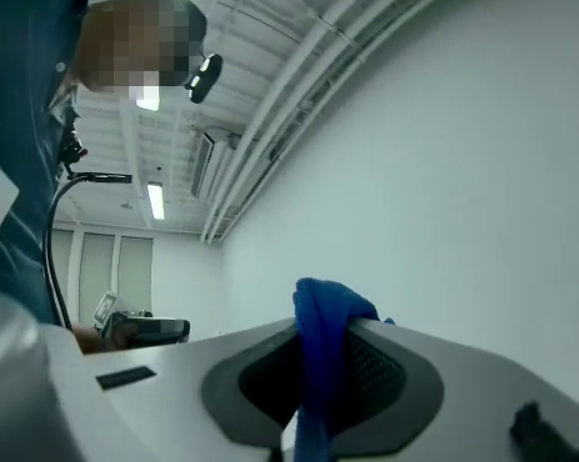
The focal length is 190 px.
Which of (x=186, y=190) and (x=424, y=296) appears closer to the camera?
(x=424, y=296)

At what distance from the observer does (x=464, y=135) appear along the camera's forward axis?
0.54 meters

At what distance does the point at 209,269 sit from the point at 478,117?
449.9cm

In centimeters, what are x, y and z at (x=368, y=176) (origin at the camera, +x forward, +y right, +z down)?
(101.6, 45.6, -32.4)

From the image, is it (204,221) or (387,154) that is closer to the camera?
(387,154)

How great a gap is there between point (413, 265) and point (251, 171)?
197.0 centimetres

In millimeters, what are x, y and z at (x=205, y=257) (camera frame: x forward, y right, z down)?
(4027, -1815, 576)

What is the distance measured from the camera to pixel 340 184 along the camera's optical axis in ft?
3.99

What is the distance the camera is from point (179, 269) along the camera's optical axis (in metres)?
3.74

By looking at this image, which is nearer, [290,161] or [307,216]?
[307,216]

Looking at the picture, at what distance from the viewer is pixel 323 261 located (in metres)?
1.33

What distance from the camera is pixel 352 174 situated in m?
1.13

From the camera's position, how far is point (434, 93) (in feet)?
2.10

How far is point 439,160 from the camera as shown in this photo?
65.3 centimetres

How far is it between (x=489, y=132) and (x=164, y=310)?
479.6 cm

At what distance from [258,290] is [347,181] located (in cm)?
172.3

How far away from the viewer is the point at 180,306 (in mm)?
3503

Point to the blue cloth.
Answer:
[312, 306]
